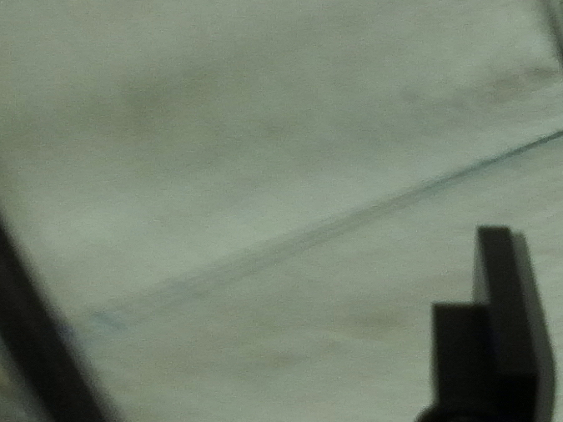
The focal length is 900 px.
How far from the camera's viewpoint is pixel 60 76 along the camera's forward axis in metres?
0.34

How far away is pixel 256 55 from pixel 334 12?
0.105 feet

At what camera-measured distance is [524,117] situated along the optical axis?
31.5 cm

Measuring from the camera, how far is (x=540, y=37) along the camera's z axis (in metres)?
0.31

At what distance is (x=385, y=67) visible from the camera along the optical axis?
321 mm

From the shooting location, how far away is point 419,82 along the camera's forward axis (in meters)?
0.32

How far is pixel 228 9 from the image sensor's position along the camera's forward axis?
0.33m

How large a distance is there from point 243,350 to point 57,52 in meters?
0.13

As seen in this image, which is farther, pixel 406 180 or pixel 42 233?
pixel 42 233

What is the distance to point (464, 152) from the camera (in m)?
0.32

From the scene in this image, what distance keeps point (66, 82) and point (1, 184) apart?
48 mm

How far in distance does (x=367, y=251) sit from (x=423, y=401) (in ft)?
0.21

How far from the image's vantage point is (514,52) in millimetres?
311

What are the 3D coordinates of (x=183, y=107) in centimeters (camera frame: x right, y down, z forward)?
(-3.4, -3.7, 33.9)

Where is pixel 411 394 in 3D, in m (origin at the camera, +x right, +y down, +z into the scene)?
(0.051, 0.072, 0.347)

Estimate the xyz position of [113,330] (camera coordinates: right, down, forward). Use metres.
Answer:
(-0.065, 0.047, 0.364)

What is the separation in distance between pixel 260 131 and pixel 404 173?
0.06m

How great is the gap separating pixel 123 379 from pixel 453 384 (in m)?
0.27

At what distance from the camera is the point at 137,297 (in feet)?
1.18
